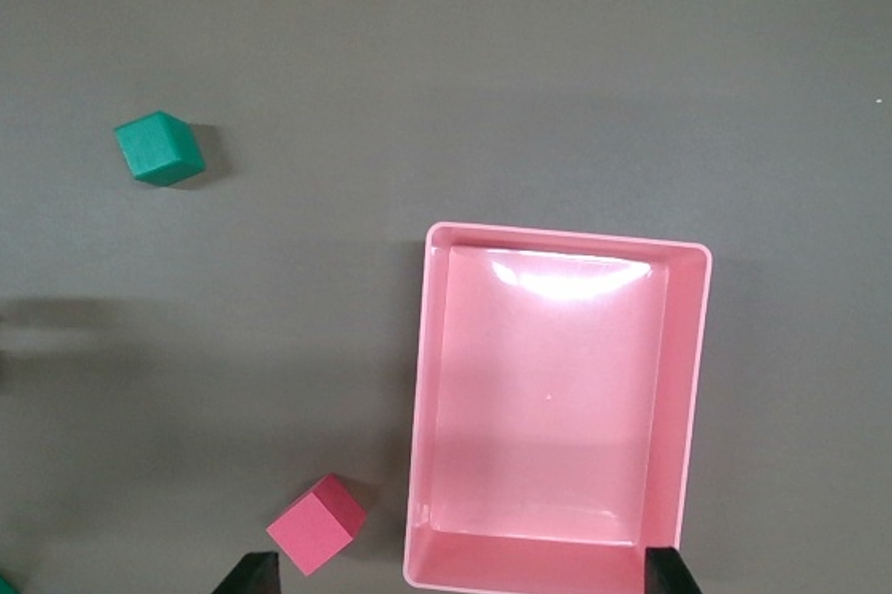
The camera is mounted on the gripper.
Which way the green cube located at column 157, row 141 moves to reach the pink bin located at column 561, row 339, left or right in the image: right.
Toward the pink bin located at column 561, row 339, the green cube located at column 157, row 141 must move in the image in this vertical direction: down.
